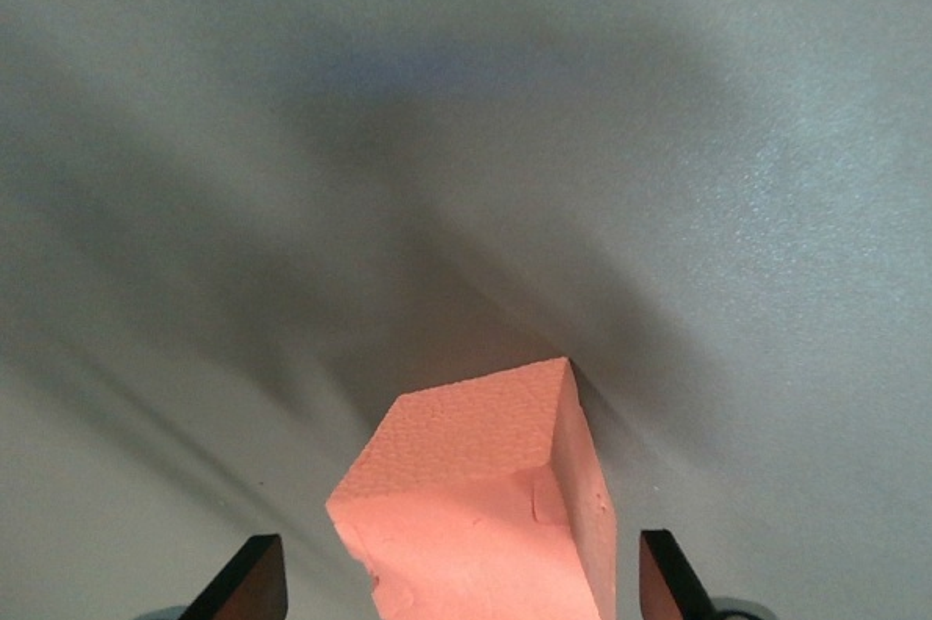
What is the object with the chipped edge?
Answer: It is a salmon-colored block that looks like foam.
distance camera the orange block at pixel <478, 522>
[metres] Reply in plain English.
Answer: The depth is 0.14 m.
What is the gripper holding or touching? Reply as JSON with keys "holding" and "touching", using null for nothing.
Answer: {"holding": null, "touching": null}
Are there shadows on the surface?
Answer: Yes, there are.
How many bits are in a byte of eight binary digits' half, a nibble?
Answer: Four bits
